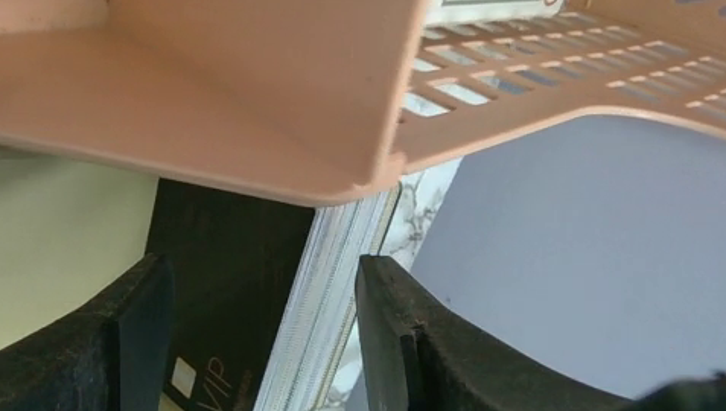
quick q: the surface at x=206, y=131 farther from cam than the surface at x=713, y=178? Nope.
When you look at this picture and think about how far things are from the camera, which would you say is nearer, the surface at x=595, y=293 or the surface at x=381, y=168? Between the surface at x=595, y=293 and the surface at x=381, y=168, the one that comes first in depth is the surface at x=381, y=168.
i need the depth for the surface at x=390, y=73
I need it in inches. The surface at x=390, y=73 is at a depth of 4.1 in.
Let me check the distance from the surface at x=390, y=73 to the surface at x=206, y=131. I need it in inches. The direct distance between the surface at x=390, y=73 and the surface at x=206, y=131 works out to 1.4 in.
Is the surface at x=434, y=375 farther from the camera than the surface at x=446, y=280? Nope.
